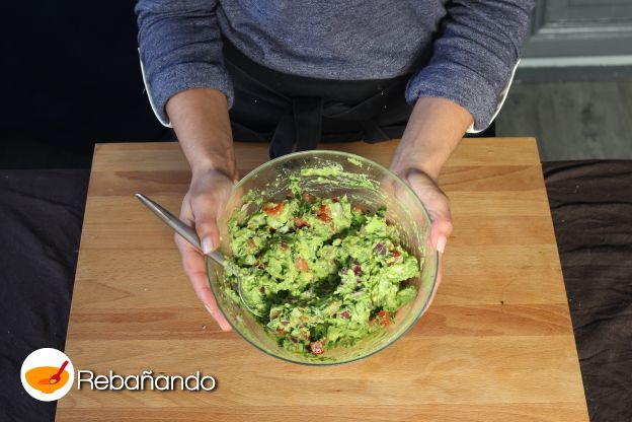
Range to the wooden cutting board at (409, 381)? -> 110.2 cm
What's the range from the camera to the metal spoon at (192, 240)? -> 105.0 cm
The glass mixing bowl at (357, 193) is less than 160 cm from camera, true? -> Yes
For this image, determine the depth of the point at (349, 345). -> 104.2 cm
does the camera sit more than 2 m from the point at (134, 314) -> No
